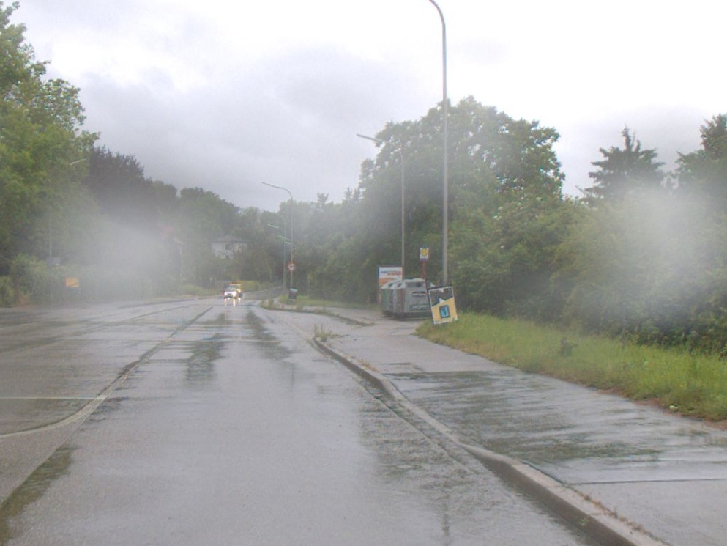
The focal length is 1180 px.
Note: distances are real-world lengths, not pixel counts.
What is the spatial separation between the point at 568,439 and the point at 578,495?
2800 mm

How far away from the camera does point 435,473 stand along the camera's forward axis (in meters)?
9.36

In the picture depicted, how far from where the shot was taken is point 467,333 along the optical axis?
25.6 metres

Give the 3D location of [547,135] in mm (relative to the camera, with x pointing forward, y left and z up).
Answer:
(72081, -10971, 7857)

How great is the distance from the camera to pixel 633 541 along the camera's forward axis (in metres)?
6.86

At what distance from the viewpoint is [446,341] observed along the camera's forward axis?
2565 cm

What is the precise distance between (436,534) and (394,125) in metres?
67.5

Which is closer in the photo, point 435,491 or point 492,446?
point 435,491

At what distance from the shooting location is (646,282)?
30853mm

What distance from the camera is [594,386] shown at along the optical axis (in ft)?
49.0

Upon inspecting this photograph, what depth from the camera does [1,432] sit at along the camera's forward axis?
10972 mm

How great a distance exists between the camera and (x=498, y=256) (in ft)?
151

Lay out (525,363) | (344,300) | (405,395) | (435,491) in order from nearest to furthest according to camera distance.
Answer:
(435,491)
(405,395)
(525,363)
(344,300)

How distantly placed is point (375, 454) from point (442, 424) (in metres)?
2.48

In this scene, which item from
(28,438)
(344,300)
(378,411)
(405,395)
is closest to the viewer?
(28,438)

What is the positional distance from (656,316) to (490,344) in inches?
349

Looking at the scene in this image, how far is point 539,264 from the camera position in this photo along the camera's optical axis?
45.6 metres

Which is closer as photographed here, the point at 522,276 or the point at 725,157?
the point at 522,276

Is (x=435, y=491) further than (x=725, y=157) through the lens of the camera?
No

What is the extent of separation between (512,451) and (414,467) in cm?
104

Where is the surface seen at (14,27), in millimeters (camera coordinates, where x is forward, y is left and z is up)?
(50315, 15160, 10178)

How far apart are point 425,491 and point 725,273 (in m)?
21.5

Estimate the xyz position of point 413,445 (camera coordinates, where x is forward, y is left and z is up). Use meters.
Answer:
(10.98, -0.45, -1.52)
